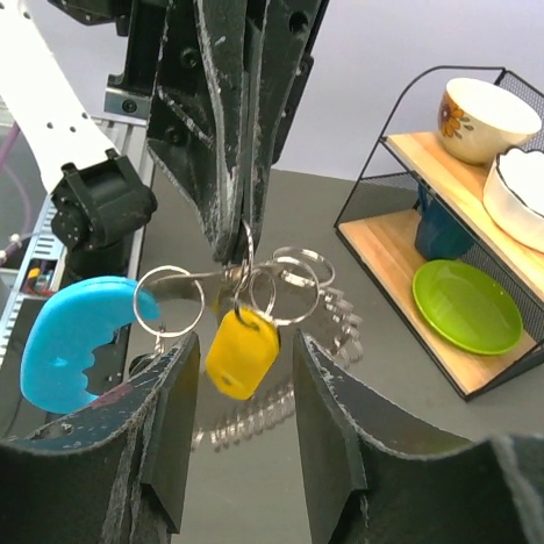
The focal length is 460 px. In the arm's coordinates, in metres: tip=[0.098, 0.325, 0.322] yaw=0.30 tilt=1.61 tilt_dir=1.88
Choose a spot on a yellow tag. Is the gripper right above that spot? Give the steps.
Yellow tag: pixel (242, 350)
Spot straight below the gripper: (246, 344)
Error right in the picture ≈ -0.001 m
Error up in the picture ≈ -0.003 m
Picture right, in the arm's axes = (cos(yaw), sin(yaw)) = (cos(0.30), sin(0.30)) = (0.955, 0.296)
Picture up, in the arm's axes = (-sin(yaw), cos(yaw)) = (-0.296, 0.955)
Move = error right × picture right + error up × picture up = -0.001 × (0.955, 0.296) + (-0.003) × (-0.296, 0.955) = (0.000, -0.003) m
Target = tip + move = (0.098, 0.325) + (0.000, -0.003) = (0.098, 0.322) m
Distance to move = √(0.000² + (-0.003)²) = 0.003 m
Lined up (within 0.02 m)? 0.003 < 0.02, so yes
